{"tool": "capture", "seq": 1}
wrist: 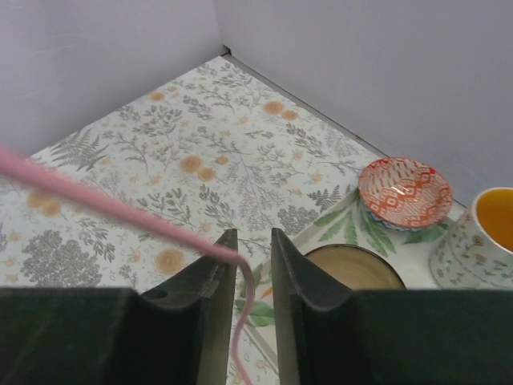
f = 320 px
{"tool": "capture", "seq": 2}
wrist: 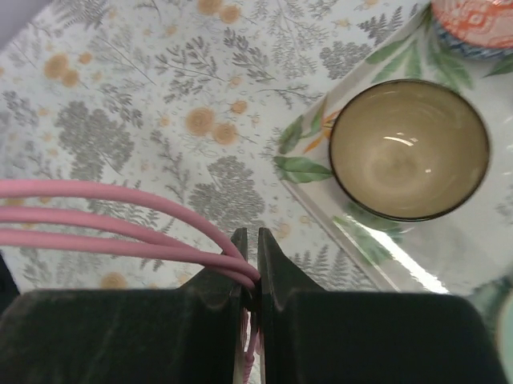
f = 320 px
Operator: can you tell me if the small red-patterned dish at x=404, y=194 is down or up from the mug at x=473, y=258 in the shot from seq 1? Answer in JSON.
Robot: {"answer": "up"}
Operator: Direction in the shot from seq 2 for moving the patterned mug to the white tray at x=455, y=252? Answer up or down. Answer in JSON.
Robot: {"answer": "down"}
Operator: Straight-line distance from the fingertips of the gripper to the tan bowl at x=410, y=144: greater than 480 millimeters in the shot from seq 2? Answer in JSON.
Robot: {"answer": false}
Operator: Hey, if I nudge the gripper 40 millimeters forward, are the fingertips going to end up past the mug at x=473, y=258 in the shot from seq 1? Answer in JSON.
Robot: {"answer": false}
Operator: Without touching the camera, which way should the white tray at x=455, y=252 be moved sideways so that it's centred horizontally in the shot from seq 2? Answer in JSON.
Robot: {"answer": "left"}
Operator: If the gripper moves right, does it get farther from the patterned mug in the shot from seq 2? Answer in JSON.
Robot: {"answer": false}
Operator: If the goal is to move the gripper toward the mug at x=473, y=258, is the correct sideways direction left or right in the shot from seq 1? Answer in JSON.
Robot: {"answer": "right"}
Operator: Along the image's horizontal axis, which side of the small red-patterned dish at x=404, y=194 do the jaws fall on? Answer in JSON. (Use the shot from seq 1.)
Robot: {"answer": "left"}
